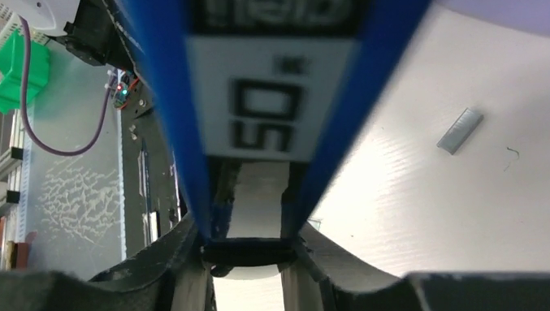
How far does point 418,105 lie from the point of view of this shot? 0.312 meters
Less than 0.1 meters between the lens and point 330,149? yes
